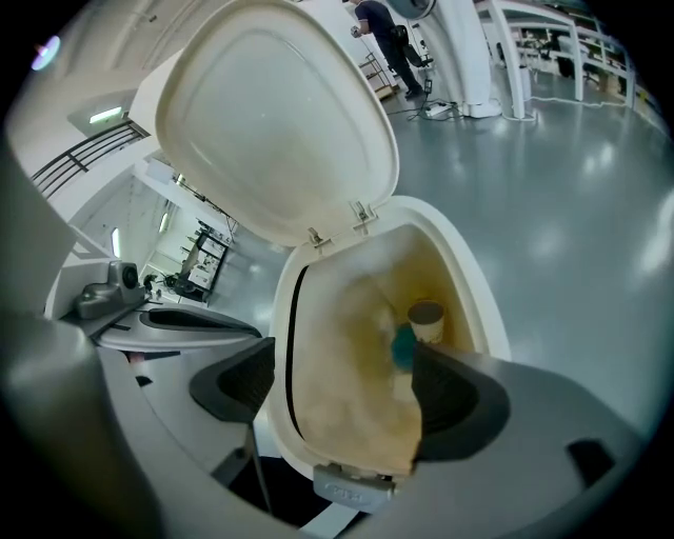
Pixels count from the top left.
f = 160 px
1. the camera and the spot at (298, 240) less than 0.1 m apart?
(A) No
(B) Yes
(A) No
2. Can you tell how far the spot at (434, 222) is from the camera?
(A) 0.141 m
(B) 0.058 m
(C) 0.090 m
(A) 0.141 m
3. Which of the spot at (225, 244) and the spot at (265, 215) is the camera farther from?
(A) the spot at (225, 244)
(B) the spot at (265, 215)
(A) the spot at (225, 244)
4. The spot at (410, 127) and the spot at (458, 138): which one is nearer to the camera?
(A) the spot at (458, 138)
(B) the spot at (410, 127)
(A) the spot at (458, 138)
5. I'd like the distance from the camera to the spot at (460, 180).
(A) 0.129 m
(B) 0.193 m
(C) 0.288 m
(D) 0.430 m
(D) 0.430 m
